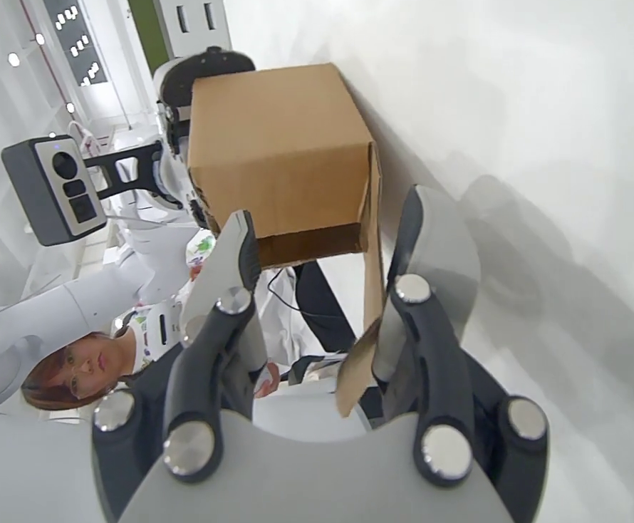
Say the depth of the spot at pixel [325, 357].
(A) 34.9 in
(B) 363.6 in
(C) 166.4 in
(D) 76.2 in
Answer: (A) 34.9 in
Distance between the spot at pixel [63, 54] and the spot at pixel [455, 216] please
(A) 309.4 in
(B) 158.3 in
Answer: (A) 309.4 in
how about the spot at pixel [34, 279], is it farther than 430 in from the camera
(A) Yes
(B) No
Answer: (B) No
If you measured from the camera, would the spot at pixel [63, 54] or the spot at pixel [455, 216] be closer?
(A) the spot at pixel [455, 216]
(B) the spot at pixel [63, 54]
Answer: (A) the spot at pixel [455, 216]
Range to the spot at pixel [85, 37]?
(A) 701.2 in
(B) 208.4 in
(C) 382.3 in
Answer: (B) 208.4 in
From the viewpoint of this shot, is the spot at pixel [444, 507] under 3 in away?
(A) No
(B) Yes
Answer: (B) Yes
depth from camera for the spot at pixel [70, 289]
(A) 8.3 in
(B) 13.3 in
(C) 21.1 in
Answer: (C) 21.1 in
